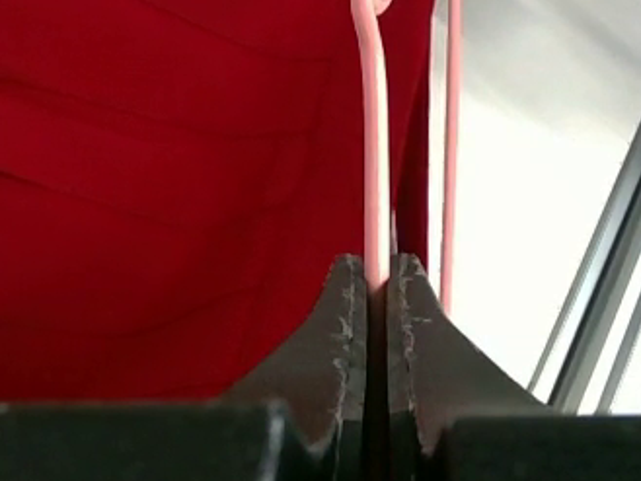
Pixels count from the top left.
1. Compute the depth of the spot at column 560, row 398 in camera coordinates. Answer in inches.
about 15.7 inches
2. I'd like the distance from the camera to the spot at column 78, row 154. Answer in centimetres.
about 29.9 centimetres
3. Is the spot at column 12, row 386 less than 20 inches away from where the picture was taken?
yes
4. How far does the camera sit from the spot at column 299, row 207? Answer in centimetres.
about 31.4 centimetres
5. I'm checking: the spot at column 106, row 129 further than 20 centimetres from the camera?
yes
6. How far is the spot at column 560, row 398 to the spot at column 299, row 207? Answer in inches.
about 7.3 inches
